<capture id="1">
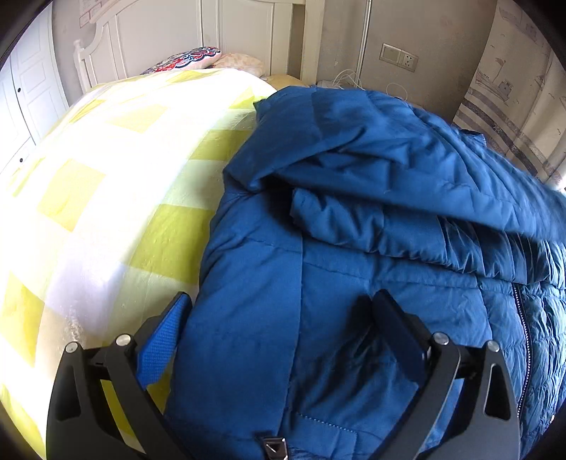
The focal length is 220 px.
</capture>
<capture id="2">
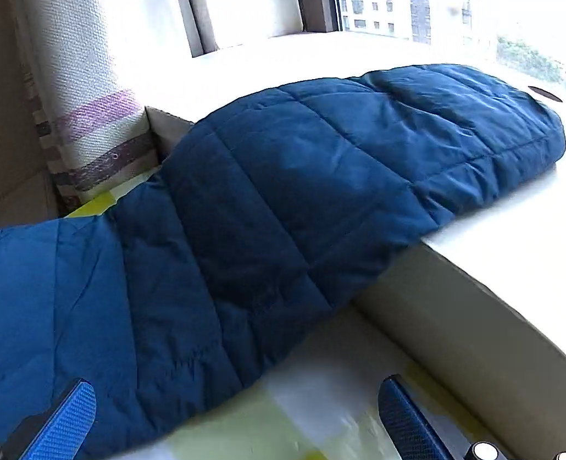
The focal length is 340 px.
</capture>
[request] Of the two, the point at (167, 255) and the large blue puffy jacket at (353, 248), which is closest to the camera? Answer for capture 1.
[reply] the large blue puffy jacket at (353, 248)
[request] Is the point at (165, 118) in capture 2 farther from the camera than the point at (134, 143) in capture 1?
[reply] yes
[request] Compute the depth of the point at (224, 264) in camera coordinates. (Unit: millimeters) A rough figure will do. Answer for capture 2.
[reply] 158 millimeters
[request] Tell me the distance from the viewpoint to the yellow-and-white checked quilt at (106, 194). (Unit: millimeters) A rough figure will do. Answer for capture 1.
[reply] 131 millimeters
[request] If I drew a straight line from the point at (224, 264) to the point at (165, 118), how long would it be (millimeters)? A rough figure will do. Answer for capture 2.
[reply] 200 millimeters
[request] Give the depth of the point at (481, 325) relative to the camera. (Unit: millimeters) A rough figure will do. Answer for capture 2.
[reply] 109 millimeters
